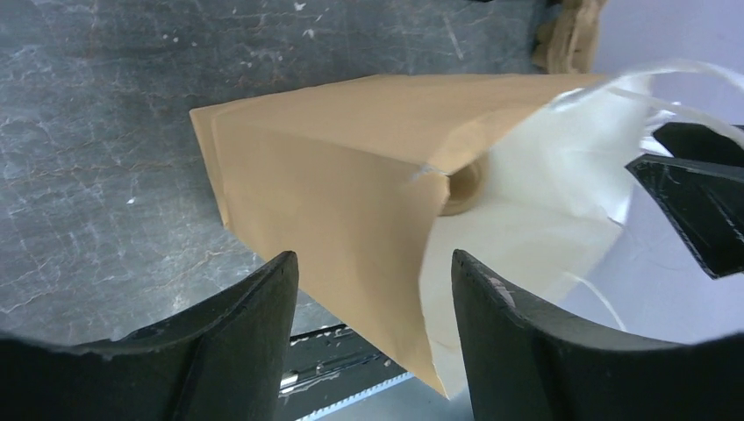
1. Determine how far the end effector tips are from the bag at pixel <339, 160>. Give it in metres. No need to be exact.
0.05 metres
